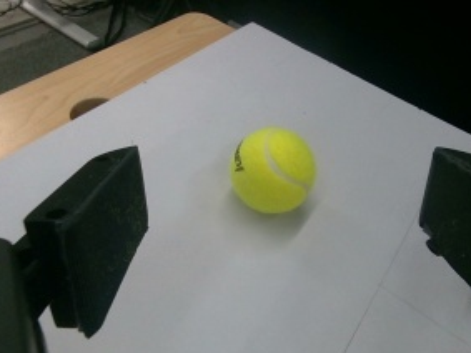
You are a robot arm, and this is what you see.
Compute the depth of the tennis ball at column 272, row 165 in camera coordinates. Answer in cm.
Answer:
approximately 25.5 centimeters
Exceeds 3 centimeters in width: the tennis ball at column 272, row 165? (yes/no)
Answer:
yes
